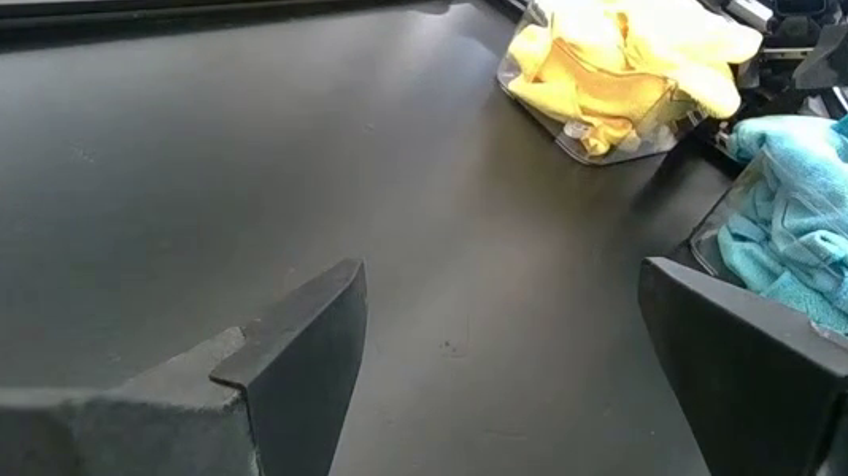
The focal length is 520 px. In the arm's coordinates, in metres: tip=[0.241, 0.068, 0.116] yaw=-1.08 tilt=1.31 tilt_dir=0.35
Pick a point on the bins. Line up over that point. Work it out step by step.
Bins: pixel (582, 142)
Spot straight below the gripper: below the image
Gap right in the image ≈ 0.177 m
Gap up in the image ≈ 0.352 m
Image right, in the arm's axes = (cos(yaw), sin(yaw)) = (cos(-1.08), sin(-1.08)) = (0.471, -0.882)
Image up, in the arm's axes = (-sin(yaw), cos(yaw)) = (0.882, 0.471)
Move = gap right × image right + gap up × image up = 0.177 × (0.471, -0.882) + 0.352 × (0.882, 0.471) = (0.394, 0.010) m
New position = tip + move = (0.241, 0.068) + (0.394, 0.010) = (0.635, 0.078) m
Distance to move = √(0.394² + 0.010²) = 0.394 m
Already lined up (within 0.02 m)? 0.394 ≥ 0.02, so no
